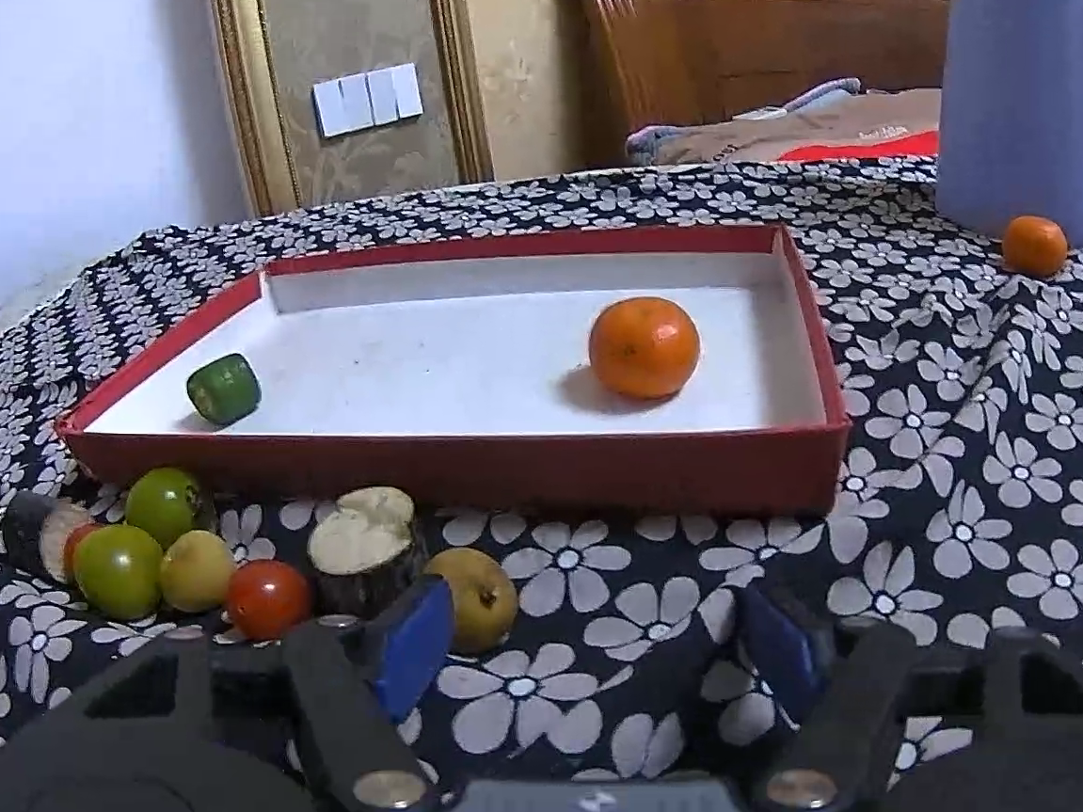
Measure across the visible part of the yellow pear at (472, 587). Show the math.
Real size ≈ 2.9 cm
Edge pixels: (458, 547), (494, 646)
Apparent size = √((494 - 458)² + (646 - 547)²) = 105 px
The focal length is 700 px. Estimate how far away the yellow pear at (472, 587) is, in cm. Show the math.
Distance from the camera = focal length · real size / apparent size = 700 · 2.9 / 105 = 19.3 cm
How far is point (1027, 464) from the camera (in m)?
0.22
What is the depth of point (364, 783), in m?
0.06
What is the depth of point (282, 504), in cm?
23.3
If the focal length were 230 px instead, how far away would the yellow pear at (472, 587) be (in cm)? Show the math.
Distance from the camera = focal length · real size / apparent size = 230 · 2.9 / 105 = 6.4 cm
